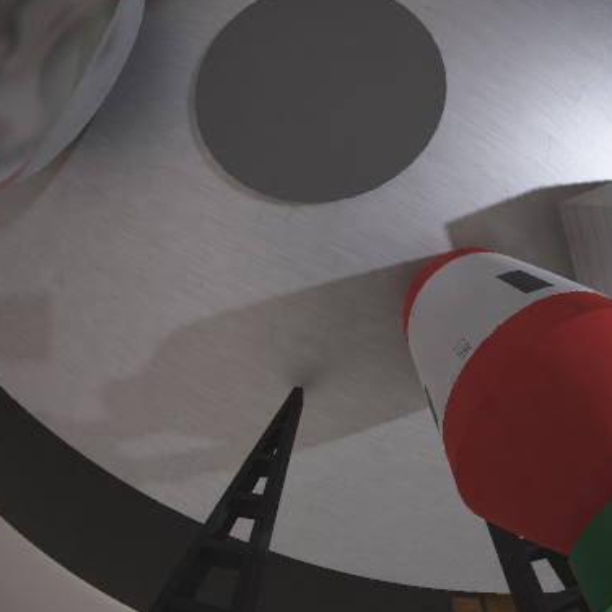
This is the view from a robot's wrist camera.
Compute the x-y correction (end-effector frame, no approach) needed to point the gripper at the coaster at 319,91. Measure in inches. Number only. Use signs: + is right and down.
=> (-0.8, -5.0)
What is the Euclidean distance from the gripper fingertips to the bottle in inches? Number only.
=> 4.3
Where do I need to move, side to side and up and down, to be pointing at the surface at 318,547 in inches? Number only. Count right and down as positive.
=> (-1.3, +5.0)
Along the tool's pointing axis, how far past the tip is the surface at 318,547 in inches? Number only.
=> 0.2
